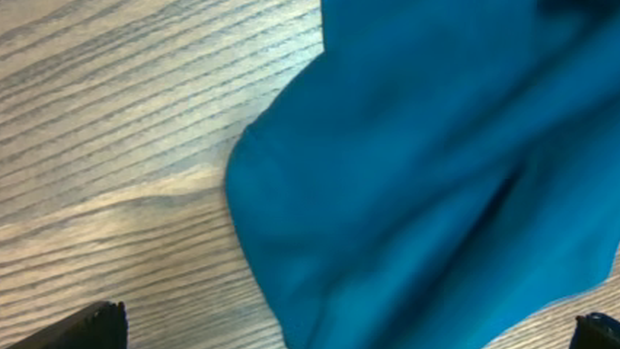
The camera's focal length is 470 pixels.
Going by the hand-eye camera, the hand must shift toward the cloth near (546,25) up.
Seen from the wrist camera, the cloth near (546,25) is offset from the fingertips by 10 centimeters right.
Along where the gripper points, the separation between its tips and the cloth near (546,25) is 18 centimeters.
